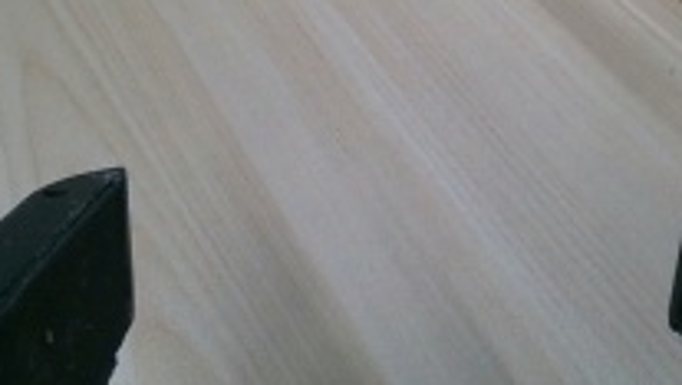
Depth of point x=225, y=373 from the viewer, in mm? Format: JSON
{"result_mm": 145}
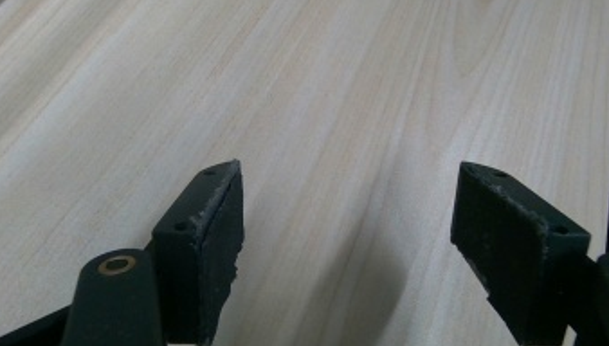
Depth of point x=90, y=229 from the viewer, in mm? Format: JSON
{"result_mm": 113}
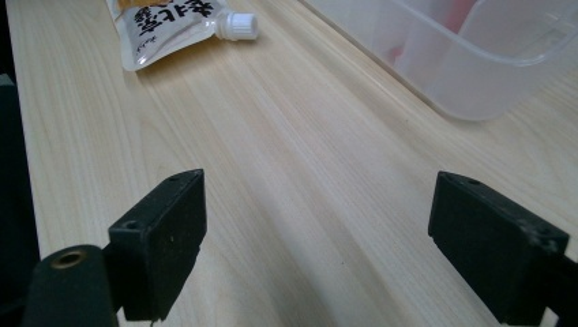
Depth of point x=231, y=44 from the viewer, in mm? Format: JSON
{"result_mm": 228}
